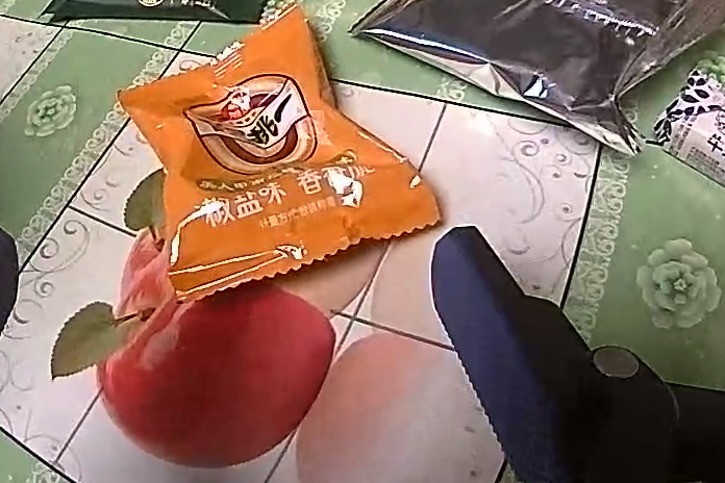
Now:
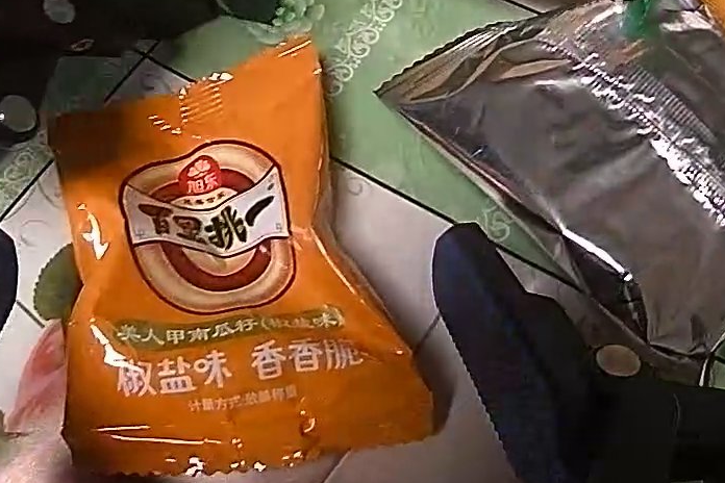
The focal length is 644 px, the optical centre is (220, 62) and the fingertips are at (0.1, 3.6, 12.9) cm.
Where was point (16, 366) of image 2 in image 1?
[117, 269]
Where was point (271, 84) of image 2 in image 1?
[274, 37]
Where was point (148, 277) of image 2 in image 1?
[215, 157]
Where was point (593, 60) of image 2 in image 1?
out of view
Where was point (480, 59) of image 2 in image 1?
out of view
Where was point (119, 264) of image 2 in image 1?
[193, 150]
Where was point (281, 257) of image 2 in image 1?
[305, 132]
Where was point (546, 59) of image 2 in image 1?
out of view
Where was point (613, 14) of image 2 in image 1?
out of view
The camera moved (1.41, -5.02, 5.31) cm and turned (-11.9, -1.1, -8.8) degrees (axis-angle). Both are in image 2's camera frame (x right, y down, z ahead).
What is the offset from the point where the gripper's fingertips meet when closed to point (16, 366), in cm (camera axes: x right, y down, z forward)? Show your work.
In image 1: (117, 269)
Lens distortion: too large to triangulate
Estimated depth ≈ 12.5 cm
Right of the camera ≈ -4.5 cm
Down from the camera ≈ 6.7 cm
Offset = (right, down, depth) - fingertips = (-4.5, 6.7, 12.5) - (0.1, 3.6, 12.9) = (-4.6, 3.1, -0.4) cm
Between the fingers? no
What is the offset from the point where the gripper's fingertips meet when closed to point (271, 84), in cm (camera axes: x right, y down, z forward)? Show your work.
In image 1: (274, 37)
Lens distortion: small
With the camera's turn undone = (274, 37) rotated by (11.9, 1.1, 8.8) degrees = (302, -90)
Shift in y = -90 - 84 = -174 px
Pixels from centre = -90 - 62 = -152 px
Depth = (focal length * move down - pixels from centre * move ahead) / shift = (644 * (-5.02) - (-152) * 5.31) / (-174) = (-3232.88 - (-807.12)) / (-174) = -2425.76 / (-174) = 13.9 cm
Right of the camera = (x - centre x) * depth / focal length = (271 - 220) * 13.9 / 644 = 1.1 cm
Down from the camera = (y - centre y) * depth / focal length = (84 - 62) * 13.9 / 644 = 0.5 cm
Offset = (right, down, depth) - fingertips = (1.1, 0.5, 13.9) - (0.1, 3.6, 12.9) = (1.0, -3.1, 1.0) cm
Between the fingers? no
